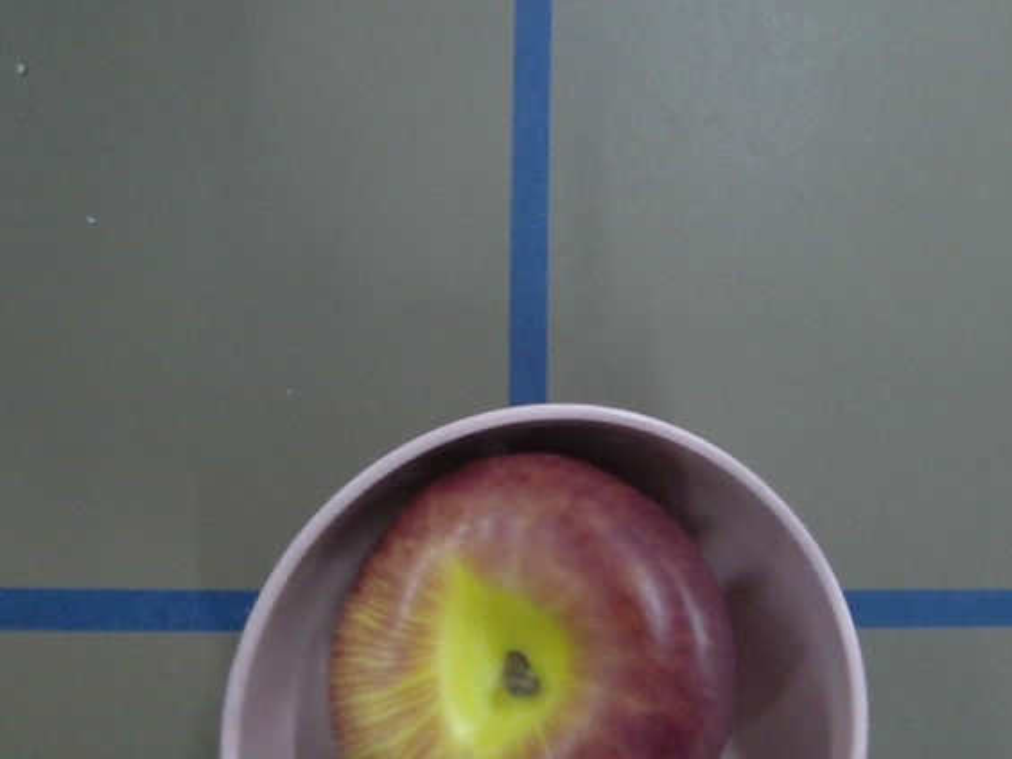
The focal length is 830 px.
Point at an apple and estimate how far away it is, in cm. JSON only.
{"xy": [535, 614], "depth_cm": 15.8}
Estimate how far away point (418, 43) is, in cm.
22.4
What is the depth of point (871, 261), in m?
0.233
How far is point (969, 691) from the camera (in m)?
0.224
